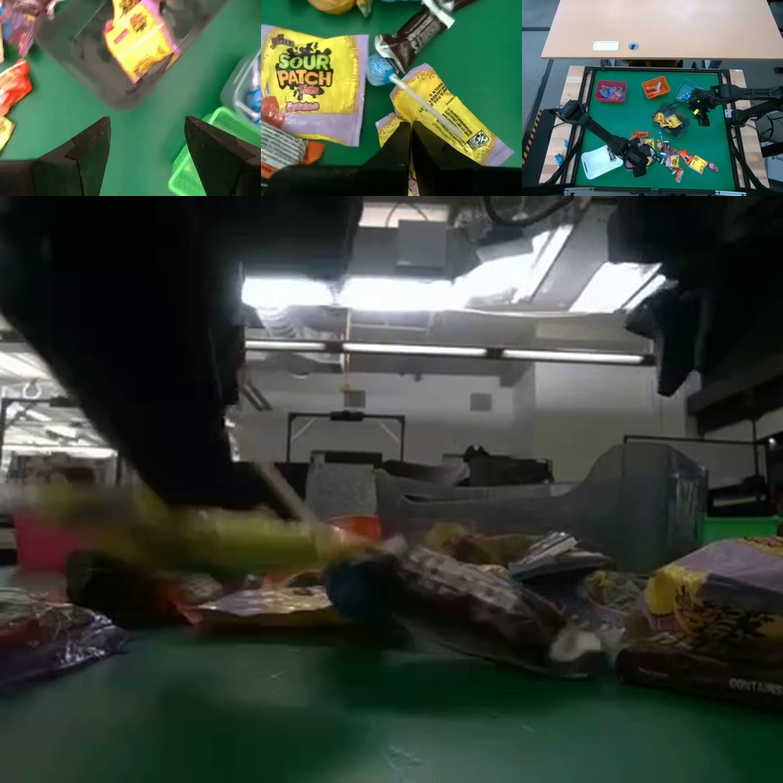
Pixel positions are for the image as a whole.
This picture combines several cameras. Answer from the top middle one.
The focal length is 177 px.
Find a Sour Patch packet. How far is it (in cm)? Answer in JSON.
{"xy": [310, 88], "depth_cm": 12.3}
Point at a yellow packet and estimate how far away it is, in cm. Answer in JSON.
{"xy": [442, 111], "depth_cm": 11.4}
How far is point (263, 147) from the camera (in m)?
0.106
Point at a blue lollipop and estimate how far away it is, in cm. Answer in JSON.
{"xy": [378, 69], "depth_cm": 12.0}
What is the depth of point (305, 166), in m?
0.036
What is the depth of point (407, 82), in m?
0.117
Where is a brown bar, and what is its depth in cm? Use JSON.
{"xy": [413, 37], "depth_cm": 12.6}
